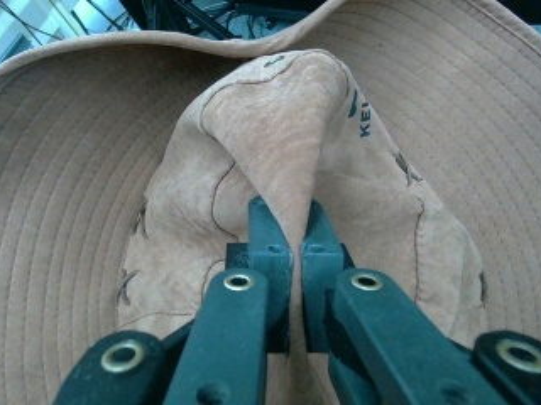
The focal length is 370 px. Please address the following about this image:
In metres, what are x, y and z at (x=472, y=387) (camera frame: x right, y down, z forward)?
(0.027, 0.025, 0.051)

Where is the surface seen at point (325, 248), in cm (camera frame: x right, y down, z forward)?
(1.2, 1.1, 8.6)

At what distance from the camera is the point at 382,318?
0.06 meters

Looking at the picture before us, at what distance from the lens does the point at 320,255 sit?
8.4 cm

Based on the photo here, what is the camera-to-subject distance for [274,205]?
95 mm

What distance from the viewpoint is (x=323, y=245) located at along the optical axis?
0.284ft

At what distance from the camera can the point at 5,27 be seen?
111.5cm

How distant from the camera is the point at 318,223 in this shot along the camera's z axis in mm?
96

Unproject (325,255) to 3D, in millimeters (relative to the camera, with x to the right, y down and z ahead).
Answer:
(12, 12, 84)

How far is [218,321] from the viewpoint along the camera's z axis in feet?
0.21

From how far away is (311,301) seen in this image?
0.09m

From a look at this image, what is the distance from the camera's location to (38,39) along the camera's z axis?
3.728ft
